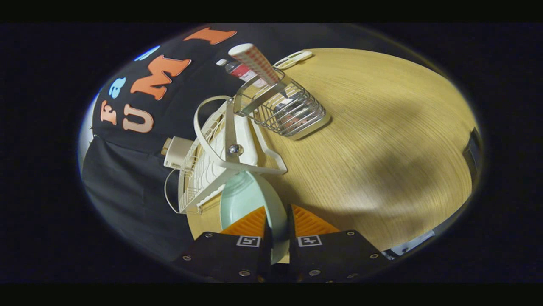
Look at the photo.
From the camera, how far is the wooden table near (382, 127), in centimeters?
15.0
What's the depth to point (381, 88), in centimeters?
14.9
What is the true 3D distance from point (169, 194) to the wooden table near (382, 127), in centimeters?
127.8
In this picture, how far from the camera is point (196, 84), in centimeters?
50.1
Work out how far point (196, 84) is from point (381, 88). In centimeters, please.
71.2
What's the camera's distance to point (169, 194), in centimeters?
84.7
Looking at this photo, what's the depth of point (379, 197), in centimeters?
13.1
